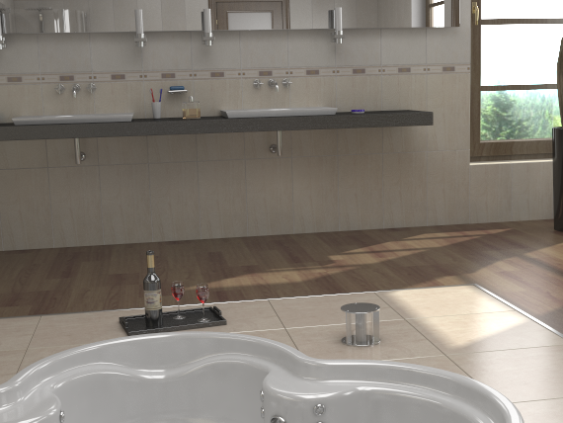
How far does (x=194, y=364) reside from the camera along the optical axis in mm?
3414

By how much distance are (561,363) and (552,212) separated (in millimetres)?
3204

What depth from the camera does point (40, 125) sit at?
4.91 m

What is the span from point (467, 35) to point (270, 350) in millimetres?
3245

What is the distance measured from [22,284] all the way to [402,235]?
2.34 m

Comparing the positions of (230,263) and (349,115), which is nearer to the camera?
(230,263)

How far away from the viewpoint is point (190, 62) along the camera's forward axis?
548 centimetres

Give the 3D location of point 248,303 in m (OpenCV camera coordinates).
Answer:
(-0.15, 0.42, 3.94)

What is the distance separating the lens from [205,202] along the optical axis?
221 inches

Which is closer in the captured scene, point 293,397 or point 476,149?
point 293,397

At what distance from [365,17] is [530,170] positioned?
155 centimetres

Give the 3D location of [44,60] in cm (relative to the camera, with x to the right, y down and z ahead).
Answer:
(-142, -90, 534)

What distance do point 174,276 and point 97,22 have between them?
5.60ft

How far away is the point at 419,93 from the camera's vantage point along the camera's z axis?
5.73 meters

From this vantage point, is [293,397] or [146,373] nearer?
[293,397]

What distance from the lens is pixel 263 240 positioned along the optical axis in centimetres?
552

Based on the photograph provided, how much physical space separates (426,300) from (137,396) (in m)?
1.34

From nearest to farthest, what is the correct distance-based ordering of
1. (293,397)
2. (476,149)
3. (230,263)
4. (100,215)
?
(293,397) < (230,263) < (100,215) < (476,149)

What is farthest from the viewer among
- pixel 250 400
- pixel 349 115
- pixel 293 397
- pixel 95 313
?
pixel 349 115

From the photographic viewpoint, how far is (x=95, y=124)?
4.95 meters

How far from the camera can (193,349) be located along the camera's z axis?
342 centimetres

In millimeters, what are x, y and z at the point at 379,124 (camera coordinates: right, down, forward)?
(585, -519, 5208)

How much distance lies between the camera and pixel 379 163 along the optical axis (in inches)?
226
